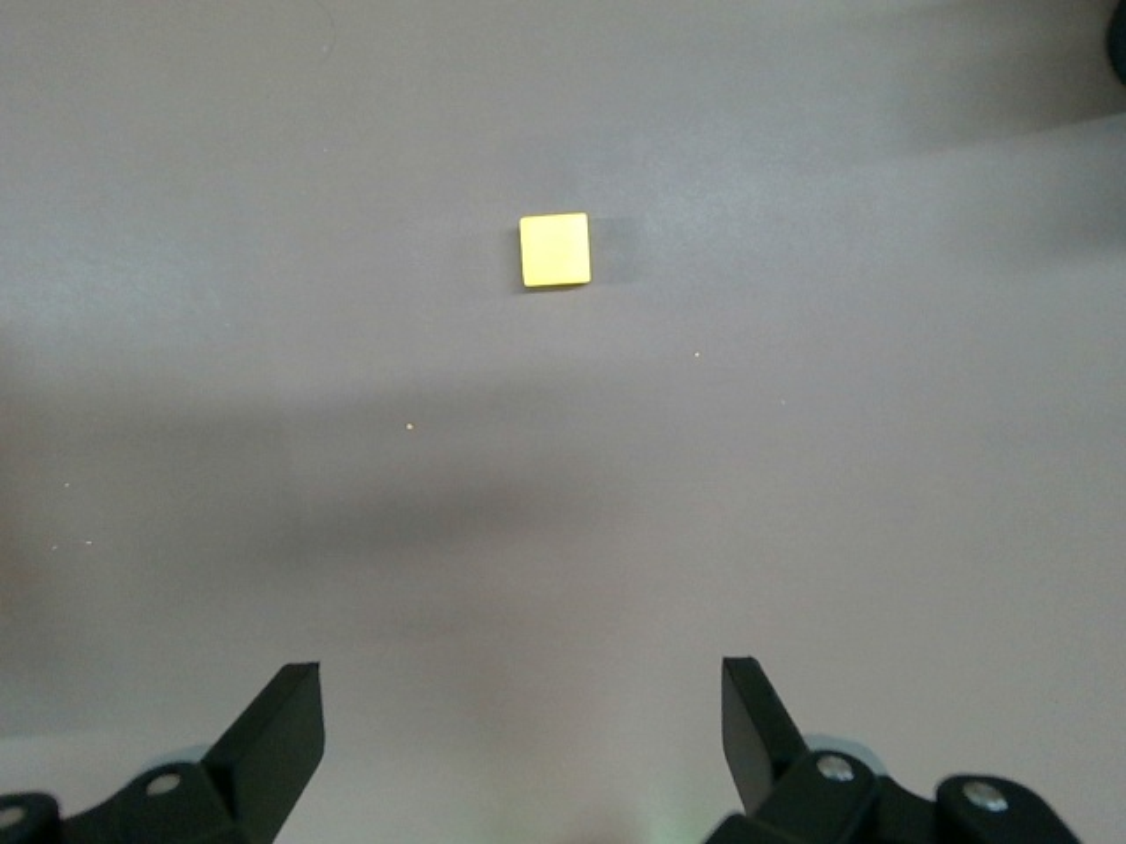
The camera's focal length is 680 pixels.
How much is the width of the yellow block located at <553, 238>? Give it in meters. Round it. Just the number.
0.05
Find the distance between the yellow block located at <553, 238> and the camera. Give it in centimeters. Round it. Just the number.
50
